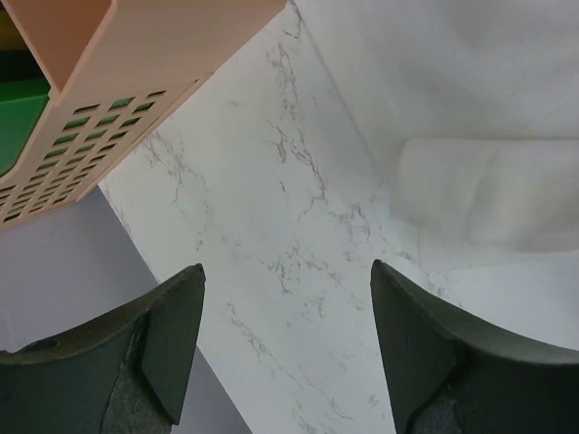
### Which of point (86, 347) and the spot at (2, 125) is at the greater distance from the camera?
The farther one is the spot at (2, 125).

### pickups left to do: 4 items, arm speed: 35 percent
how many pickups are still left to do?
4 items

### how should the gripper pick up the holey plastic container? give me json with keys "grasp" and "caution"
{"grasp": "pinch one thin wall at the rim", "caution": "keep it level so nothing inside falls out"}

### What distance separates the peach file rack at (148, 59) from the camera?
The camera is 16.5 centimeters from the peach file rack at (148, 59).

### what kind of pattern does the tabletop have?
white with grey marble veins

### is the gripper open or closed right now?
the gripper is open, with its two fingers spread apart.

